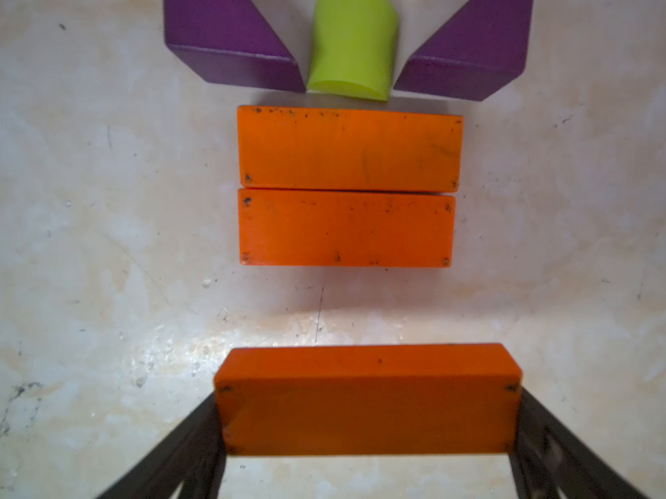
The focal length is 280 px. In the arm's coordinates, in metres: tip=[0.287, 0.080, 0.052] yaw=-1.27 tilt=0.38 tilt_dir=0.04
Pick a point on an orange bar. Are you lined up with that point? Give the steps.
Orange bar: at (368, 401)
Where the gripper would land: (357, 406)
Offset right in the picture: about 0.002 m
Offset up in the picture: about 0.009 m
Picture right, in the arm's axes = (cos(yaw), sin(yaw)) = (cos(-1.27), sin(-1.27)) = (0.296, -0.955)
Picture up, in the arm's axes = (-sin(yaw), cos(yaw)) = (0.955, 0.296)
Move = offset right * picture right + offset up * picture up = 0.002 * (0.296, -0.955) + 0.009 * (0.955, 0.296) = (0.009, 0.001) m
Goal = tip + move = (0.287, 0.080) + (0.009, 0.001) = (0.296, 0.081) m
Length of the move = sqrt(0.009^2 + 0.001^2) = 0.009 m
Lined up (within 0.02 m)? 0.009 < 0.02, so yes
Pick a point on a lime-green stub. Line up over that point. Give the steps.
Lime-green stub: at (351, 48)
Where the gripper would land: (357, 406)
Offset right in the picture: about -0.001 m
Offset up in the picture: about 0.121 m
Picture right, in the arm's axes = (cos(yaw), sin(yaw)) = (cos(-1.27), sin(-1.27)) = (0.296, -0.955)
Picture up, in the arm's axes = (-sin(yaw), cos(yaw)) = (0.955, 0.296)
Move = offset right * picture right + offset up * picture up = -0.001 * (0.296, -0.955) + 0.121 * (0.955, 0.296) = (0.115, 0.037) m
Goal = tip + move = (0.287, 0.080) + (0.115, 0.037) = (0.402, 0.117) m
Length of the move = sqrt(0.115^2 + 0.037^2) = 0.121 m
Lined up before moving (within 0.02 m)? 0.121 >= 0.02, so no
